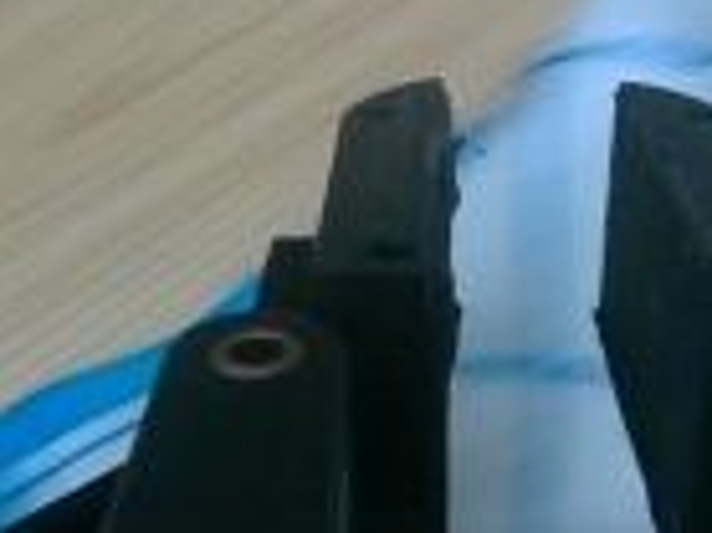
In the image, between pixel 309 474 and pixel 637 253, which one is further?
pixel 637 253

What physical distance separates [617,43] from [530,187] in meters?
0.031

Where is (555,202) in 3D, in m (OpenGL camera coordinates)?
(0.032, 0.010, -0.177)

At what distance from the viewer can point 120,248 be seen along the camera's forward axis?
0.194 m

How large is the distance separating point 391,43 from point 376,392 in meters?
0.128

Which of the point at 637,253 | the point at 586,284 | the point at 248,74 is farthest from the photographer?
the point at 248,74

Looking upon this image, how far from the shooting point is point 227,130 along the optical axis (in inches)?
7.81

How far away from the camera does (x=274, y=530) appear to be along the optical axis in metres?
0.059

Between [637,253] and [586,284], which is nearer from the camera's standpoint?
[637,253]

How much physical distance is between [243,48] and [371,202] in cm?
12.6

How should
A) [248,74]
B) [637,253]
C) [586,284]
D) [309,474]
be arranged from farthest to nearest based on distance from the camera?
[248,74] > [586,284] > [637,253] > [309,474]

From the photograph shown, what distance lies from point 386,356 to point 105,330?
11.8 centimetres

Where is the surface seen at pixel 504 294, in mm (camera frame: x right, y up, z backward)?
(23, -4, -172)

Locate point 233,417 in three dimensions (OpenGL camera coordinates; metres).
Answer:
(-0.007, -0.009, -0.068)

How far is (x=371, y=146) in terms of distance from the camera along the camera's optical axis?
95 millimetres

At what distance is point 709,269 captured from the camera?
0.241 feet

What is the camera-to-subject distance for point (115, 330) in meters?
0.187

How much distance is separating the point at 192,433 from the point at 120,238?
0.435 ft

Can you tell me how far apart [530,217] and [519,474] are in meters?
0.041

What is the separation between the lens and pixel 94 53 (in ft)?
0.701

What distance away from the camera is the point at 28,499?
17.8 centimetres

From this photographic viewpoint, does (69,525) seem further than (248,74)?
No

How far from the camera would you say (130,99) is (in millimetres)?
207
